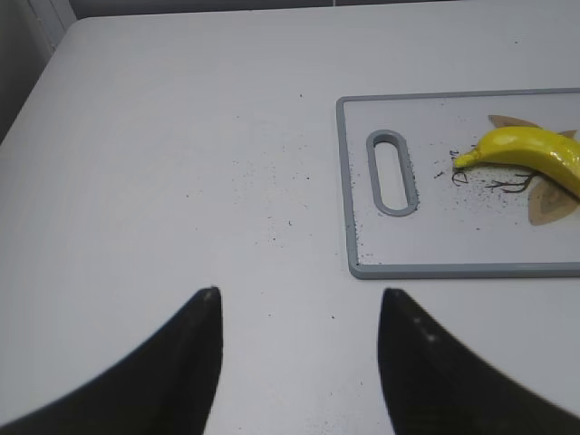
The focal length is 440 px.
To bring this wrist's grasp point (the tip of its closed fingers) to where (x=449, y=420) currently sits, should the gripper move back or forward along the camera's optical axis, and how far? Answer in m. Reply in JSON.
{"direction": "back", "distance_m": 0.049}

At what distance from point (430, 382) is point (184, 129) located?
0.45 metres

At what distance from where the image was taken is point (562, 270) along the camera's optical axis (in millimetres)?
364

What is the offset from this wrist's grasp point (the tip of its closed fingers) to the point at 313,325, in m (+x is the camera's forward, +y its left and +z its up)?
(0.230, -0.014, -0.063)

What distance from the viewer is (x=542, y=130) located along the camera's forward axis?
0.41 meters

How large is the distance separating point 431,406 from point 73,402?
60 millimetres

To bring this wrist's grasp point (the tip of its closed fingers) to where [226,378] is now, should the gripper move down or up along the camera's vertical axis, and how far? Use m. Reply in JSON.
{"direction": "down", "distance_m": 0.095}

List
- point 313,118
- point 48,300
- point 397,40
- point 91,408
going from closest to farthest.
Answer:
point 91,408 → point 48,300 → point 313,118 → point 397,40

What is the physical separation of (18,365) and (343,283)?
0.26 meters

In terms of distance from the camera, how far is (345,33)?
59.3cm

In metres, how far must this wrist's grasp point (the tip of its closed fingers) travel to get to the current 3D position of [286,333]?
0.24

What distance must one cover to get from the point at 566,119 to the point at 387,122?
0.18 m

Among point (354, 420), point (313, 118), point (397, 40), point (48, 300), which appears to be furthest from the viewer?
point (397, 40)

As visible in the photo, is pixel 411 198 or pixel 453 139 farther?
pixel 453 139

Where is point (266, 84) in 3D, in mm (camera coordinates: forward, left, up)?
(536, 31, 144)

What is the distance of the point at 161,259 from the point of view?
15.49 inches

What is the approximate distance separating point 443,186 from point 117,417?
39.7 cm

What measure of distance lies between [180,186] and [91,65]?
25.5 cm

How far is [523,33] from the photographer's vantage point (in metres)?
0.57

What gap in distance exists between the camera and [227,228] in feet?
1.35

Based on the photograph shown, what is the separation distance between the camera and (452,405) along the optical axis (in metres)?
0.07

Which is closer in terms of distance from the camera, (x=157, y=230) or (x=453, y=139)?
(x=157, y=230)

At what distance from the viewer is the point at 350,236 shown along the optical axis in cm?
39.2

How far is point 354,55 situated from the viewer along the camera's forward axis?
56.2 cm

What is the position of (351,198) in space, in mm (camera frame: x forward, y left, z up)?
(419, -55, 5)

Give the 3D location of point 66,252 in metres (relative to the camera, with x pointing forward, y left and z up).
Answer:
(0.403, 0.203, -0.043)

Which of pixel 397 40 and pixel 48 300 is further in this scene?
pixel 397 40
